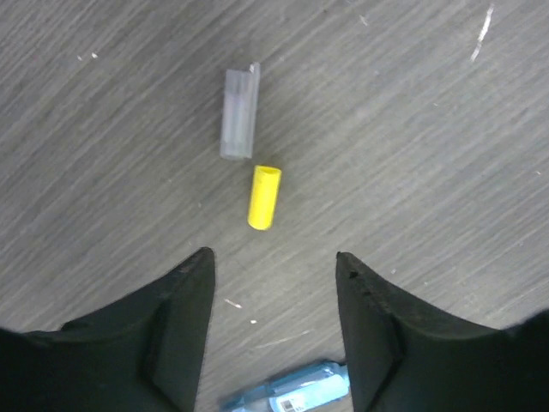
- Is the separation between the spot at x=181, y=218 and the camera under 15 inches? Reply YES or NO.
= YES
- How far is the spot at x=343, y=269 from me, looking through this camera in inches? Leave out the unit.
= 4.7
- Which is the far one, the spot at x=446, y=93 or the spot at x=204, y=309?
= spot at x=446, y=93
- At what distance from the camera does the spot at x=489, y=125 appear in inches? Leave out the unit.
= 7.2
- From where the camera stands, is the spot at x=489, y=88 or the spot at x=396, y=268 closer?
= spot at x=489, y=88
